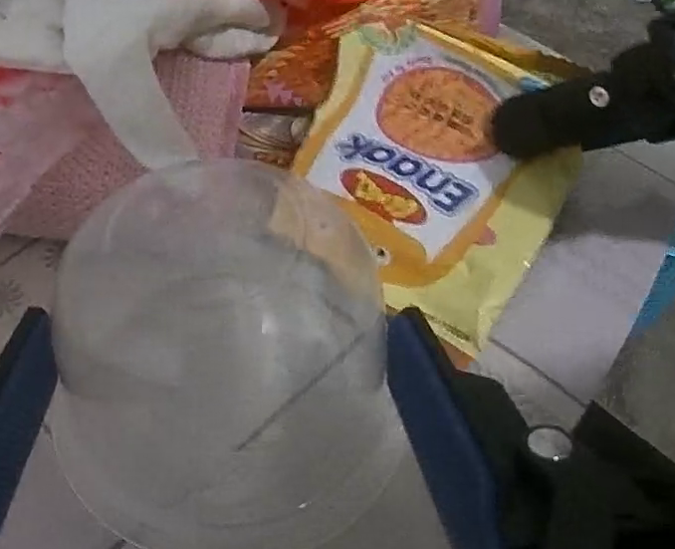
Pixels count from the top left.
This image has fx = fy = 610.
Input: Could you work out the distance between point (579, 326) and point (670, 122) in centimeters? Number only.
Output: 6.0
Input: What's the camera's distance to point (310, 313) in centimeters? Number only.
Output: 10.8
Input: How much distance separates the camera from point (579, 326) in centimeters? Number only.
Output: 16.5
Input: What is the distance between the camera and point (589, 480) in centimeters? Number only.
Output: 7.6
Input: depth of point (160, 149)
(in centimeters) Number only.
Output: 14.6
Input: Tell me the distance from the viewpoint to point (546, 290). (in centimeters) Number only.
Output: 17.2
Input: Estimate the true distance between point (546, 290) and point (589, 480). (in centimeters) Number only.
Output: 10.2
